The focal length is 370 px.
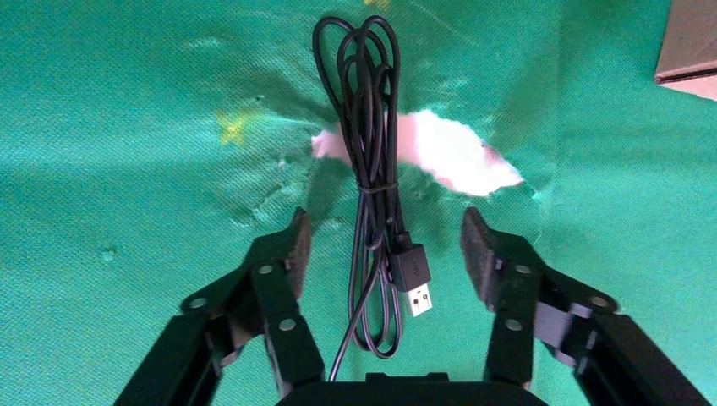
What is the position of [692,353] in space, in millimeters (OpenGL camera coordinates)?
(213, -94, -235)

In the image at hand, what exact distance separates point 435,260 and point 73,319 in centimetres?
16.3

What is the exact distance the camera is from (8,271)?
0.15 metres

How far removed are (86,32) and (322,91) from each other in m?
0.09

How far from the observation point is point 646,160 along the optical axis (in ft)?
0.67

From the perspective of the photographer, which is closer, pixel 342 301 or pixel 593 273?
pixel 342 301

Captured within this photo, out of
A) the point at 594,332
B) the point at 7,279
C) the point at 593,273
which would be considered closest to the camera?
the point at 594,332

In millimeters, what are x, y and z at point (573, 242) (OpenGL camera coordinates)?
(117, -19, -202)

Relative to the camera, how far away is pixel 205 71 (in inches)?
5.96

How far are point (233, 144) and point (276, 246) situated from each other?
58mm

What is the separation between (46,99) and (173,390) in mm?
133

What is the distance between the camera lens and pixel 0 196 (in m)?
0.14

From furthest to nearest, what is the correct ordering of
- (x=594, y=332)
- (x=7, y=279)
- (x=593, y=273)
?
(x=593, y=273) → (x=7, y=279) → (x=594, y=332)

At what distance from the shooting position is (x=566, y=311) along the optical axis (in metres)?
0.10

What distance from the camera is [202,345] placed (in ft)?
0.29

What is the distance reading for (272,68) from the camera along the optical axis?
0.16m

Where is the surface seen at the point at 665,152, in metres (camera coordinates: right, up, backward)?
(0.173, 0.031, -0.207)

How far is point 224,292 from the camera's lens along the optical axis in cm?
10.5

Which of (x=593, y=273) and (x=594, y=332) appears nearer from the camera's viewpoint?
(x=594, y=332)

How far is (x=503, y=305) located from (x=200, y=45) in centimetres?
14.8

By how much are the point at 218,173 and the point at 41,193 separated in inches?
2.67

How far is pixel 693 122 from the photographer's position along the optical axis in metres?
0.21

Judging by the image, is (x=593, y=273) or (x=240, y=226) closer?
(x=240, y=226)
